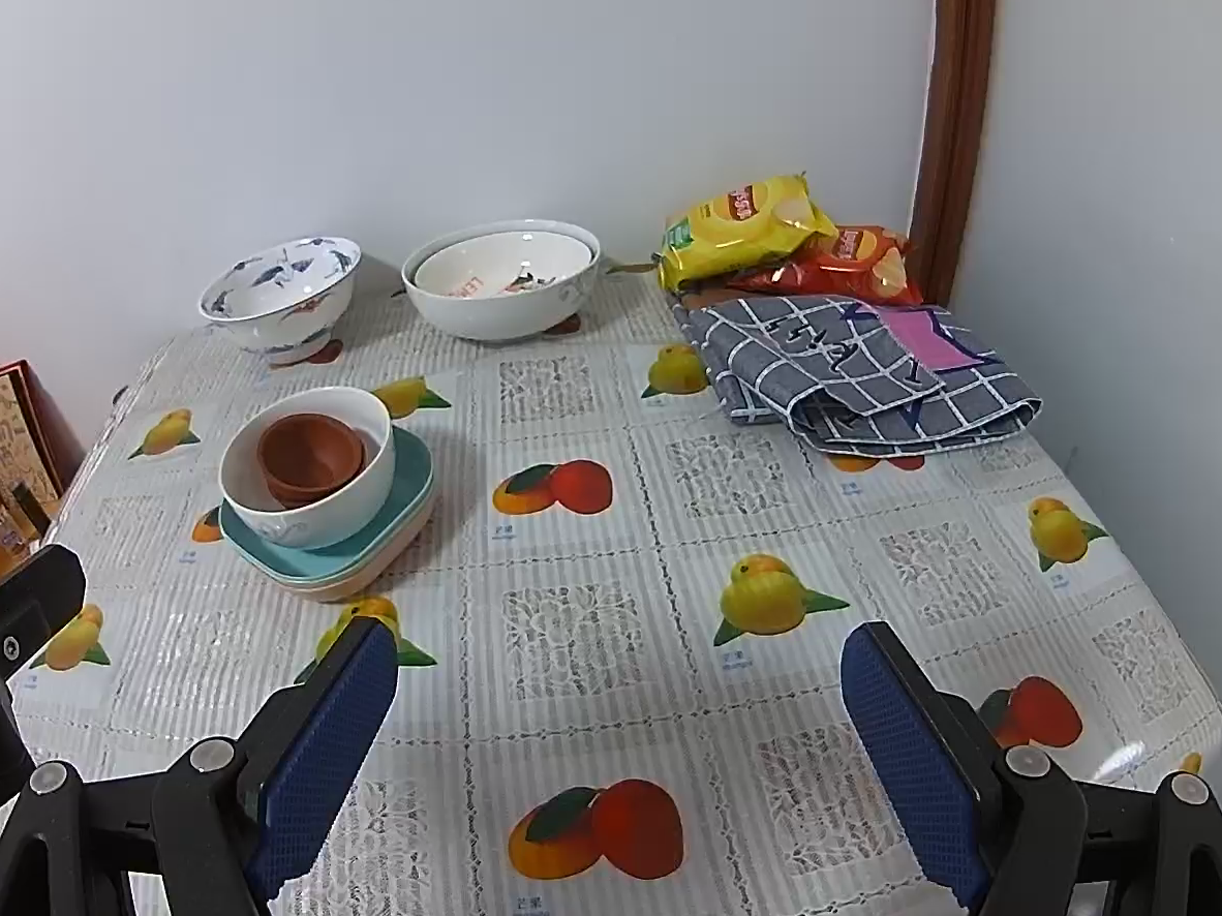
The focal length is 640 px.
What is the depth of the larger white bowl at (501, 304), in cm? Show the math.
Real size ~ 17.4 cm
Edges: (410, 296), (599, 265)
Apparent size = sqrt((599 - 410)**2 + (296 - 265)**2) = 192 px
Distance from the camera = focal length * real size / apparent size = 640 * 17.4 / 192 = 58.0 cm
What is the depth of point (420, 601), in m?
0.373
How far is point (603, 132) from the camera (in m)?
0.631
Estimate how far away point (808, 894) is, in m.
0.240
